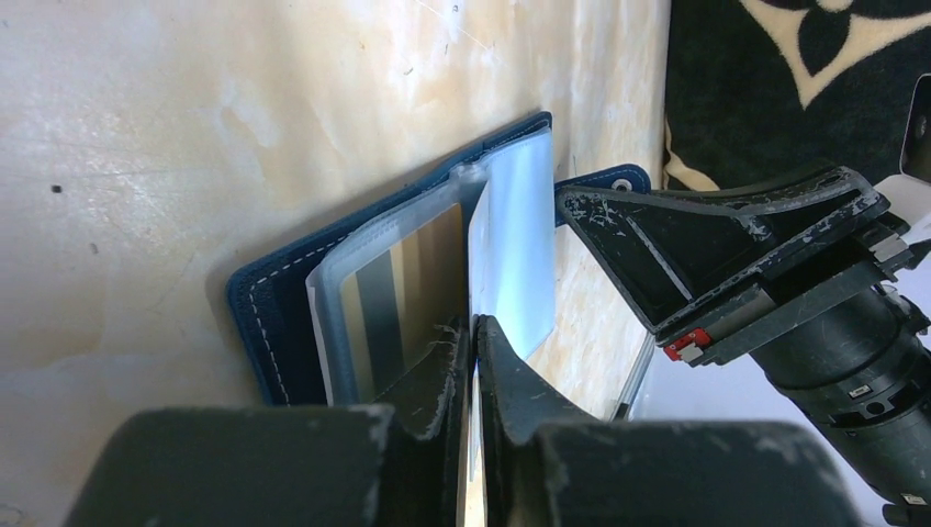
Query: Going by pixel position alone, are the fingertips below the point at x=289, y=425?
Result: no
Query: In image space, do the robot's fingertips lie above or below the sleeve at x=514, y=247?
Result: below
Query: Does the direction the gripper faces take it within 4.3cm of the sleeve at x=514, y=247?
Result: yes
